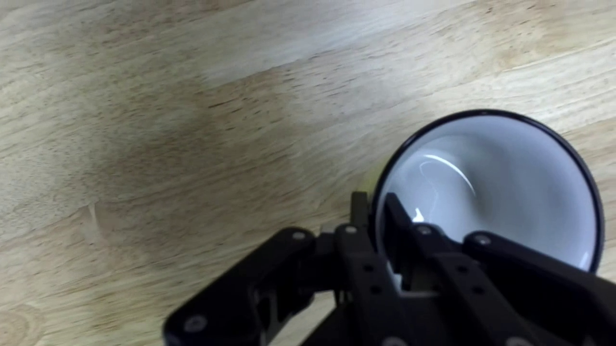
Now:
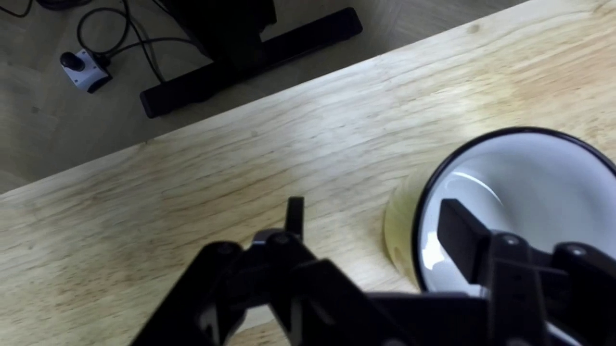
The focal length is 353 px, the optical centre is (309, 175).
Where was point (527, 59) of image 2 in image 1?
out of view
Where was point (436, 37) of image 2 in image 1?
out of view
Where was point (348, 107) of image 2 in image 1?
out of view
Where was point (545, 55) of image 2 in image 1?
out of view
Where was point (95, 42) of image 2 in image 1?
out of view
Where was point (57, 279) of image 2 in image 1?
[105, 20]
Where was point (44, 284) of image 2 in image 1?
[93, 24]
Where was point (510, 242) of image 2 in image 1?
on the gripper
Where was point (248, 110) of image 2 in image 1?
out of view
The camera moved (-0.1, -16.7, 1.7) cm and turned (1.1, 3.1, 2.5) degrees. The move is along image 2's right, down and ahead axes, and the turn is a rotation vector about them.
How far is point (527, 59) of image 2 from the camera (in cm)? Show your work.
In image 1: out of view, so can't triangulate
Estimated depth ≈ 23.5 cm
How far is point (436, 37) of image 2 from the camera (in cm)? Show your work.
In image 1: out of view, so can't triangulate
Estimated depth ≈ 23.6 cm
